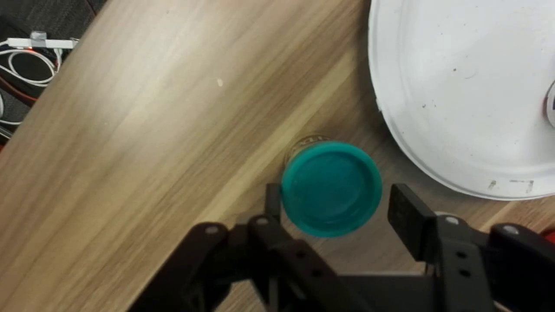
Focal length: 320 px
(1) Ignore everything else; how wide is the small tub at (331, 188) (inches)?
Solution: 2.0 in
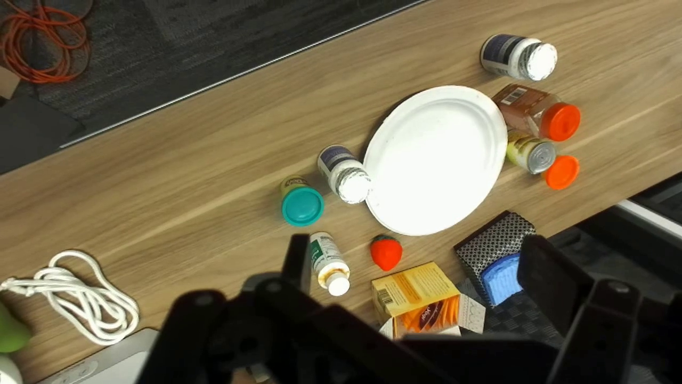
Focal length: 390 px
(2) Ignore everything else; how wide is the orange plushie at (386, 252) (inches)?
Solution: 1.9 in
